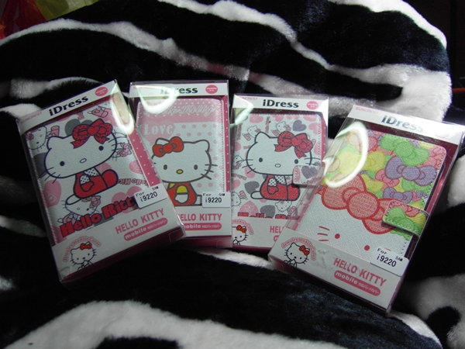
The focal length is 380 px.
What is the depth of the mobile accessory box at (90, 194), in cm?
35.6
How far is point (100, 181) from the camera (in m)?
0.342
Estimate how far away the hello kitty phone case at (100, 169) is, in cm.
35.6
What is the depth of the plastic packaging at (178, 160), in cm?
37.6
